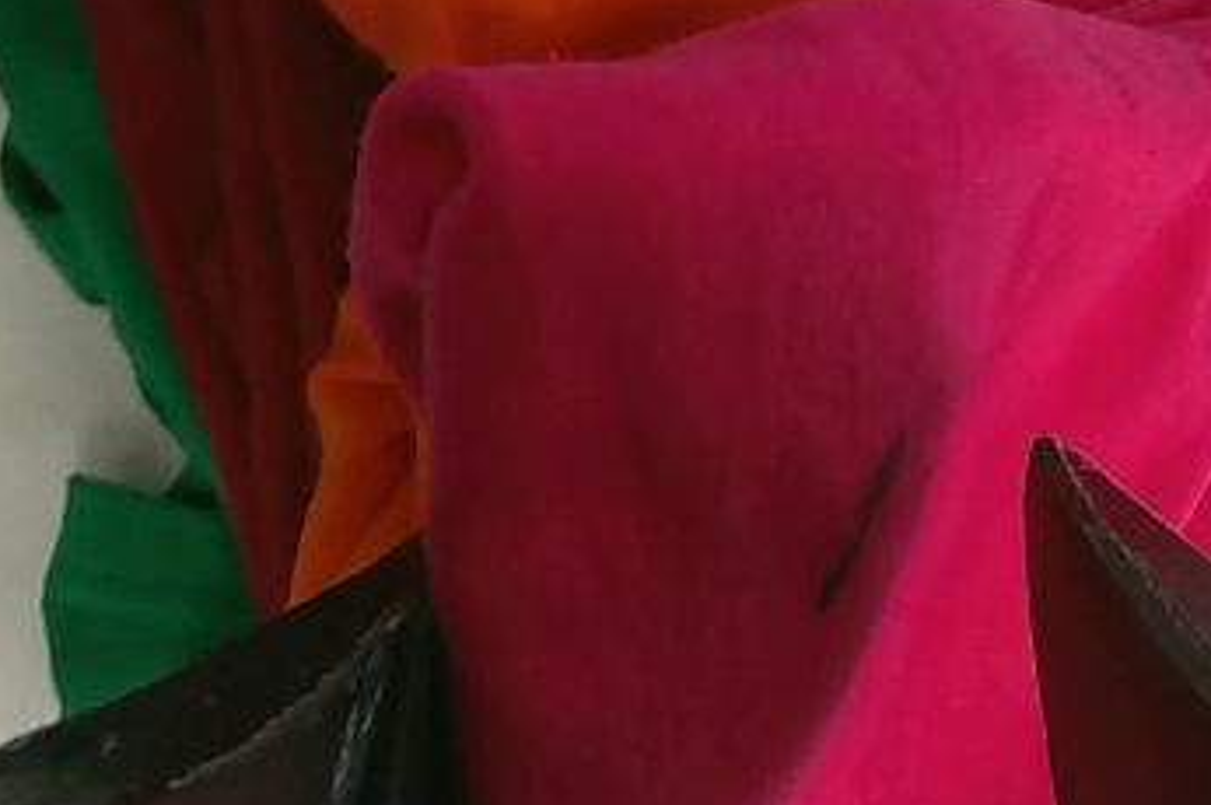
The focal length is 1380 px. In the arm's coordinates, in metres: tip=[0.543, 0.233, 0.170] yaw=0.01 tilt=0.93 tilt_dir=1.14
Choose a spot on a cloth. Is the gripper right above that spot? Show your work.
Cloth: pixel (743, 302)
Going straight down, the gripper lands at: (774, 496)
Error right in the picture: about -0.015 m
Error up in the picture: about 0.023 m
Picture right, in the arm's axes = (cos(yaw), sin(yaw)) = (cos(0.01), sin(0.01)) = (1.000, 0.010)
Picture up, in the arm's axes = (-sin(yaw), cos(yaw)) = (-0.010, 1.000)
Move = error right * picture right + error up * picture up = -0.015 * (1.000, 0.010) + 0.023 * (-0.010, 1.000) = (-0.015, 0.023) m
Goal = tip + move = (0.543, 0.233) + (-0.015, 0.023) = (0.528, 0.256) m
Distance to move = sqrt((-0.015)^2 + 0.023^2) = 0.027 m
Lined up (within 0.02 m)? 0.027 >= 0.02, so no
